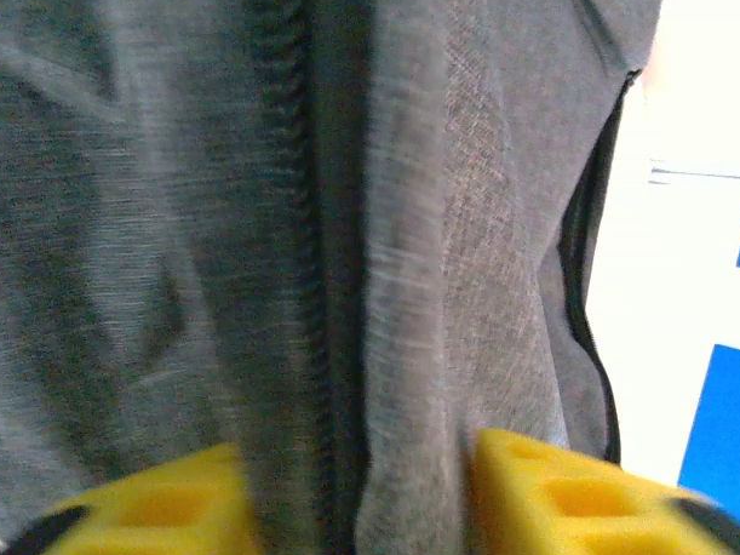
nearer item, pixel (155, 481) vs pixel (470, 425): pixel (155, 481)
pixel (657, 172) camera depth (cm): 71.4
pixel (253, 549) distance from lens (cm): 6.8
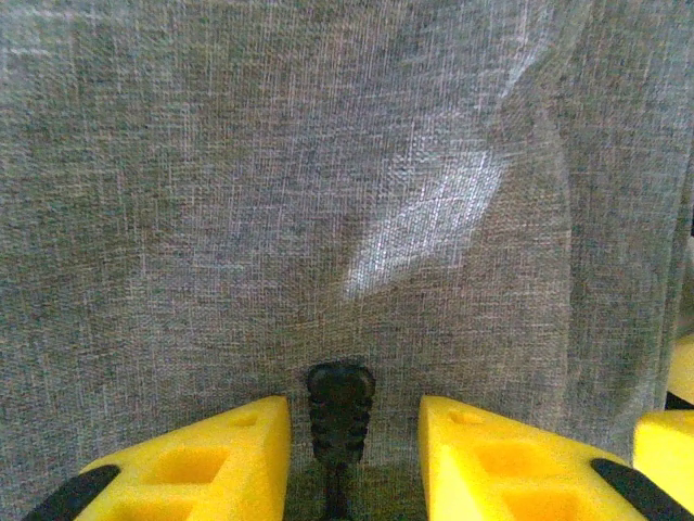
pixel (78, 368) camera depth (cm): 9.0
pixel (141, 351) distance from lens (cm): 9.1
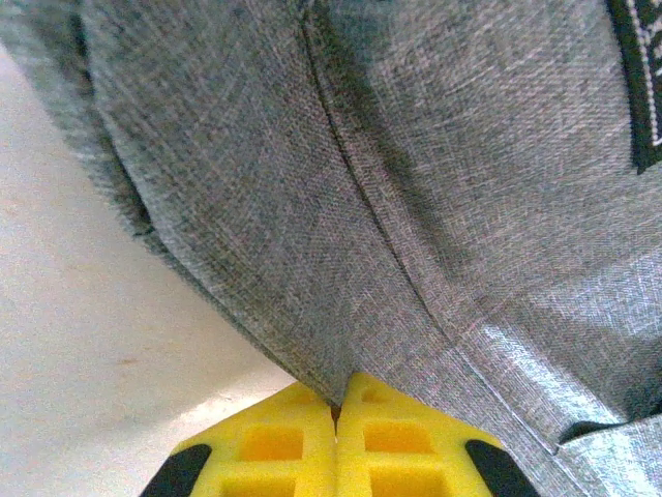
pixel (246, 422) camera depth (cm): 7.0
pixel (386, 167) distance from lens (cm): 9.0
